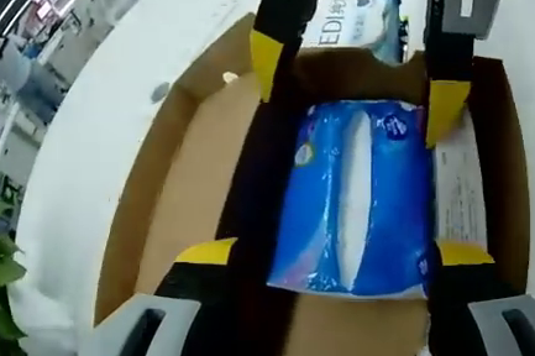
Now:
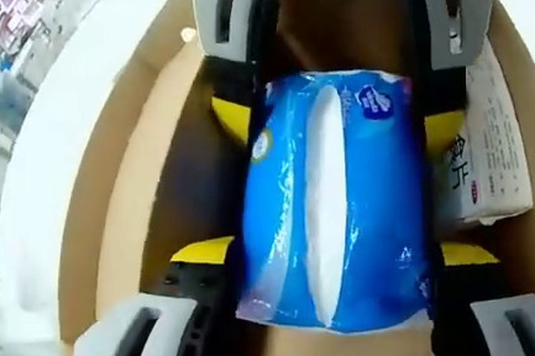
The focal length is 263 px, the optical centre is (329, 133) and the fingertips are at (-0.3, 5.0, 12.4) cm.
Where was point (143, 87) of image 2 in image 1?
[185, 116]
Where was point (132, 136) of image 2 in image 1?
[175, 161]
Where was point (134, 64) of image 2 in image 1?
[177, 94]
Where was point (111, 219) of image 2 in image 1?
[154, 227]
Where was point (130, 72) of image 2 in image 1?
[173, 101]
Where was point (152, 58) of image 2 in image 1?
[195, 90]
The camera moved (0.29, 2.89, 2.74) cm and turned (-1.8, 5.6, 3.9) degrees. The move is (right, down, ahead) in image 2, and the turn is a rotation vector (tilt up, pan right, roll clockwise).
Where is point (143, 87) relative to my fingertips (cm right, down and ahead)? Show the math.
Same point in image 1: (185, 116)
Lens distortion: too large to triangulate
Estimated depth ≈ 20.8 cm
Right of the camera ≈ -18.1 cm
Down from the camera ≈ -4.5 cm
From the fingertips = (right, down, depth) - fingertips = (-18.1, -4.5, 20.8) - (-0.3, 5.0, 12.4) = (-17.8, -9.5, 8.4) cm
Between the fingers? no
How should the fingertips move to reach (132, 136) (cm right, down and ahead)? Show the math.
Same point in image 1: (175, 161)
Lens distortion: too large to triangulate
Estimated depth ≈ 19.1 cm
Right of the camera ≈ -17.9 cm
Down from the camera ≈ 0.3 cm
From the fingertips = (right, down, depth) - fingertips = (-17.9, 0.3, 19.1) - (-0.3, 5.0, 12.4) = (-17.6, -4.7, 6.7) cm
Between the fingers? no
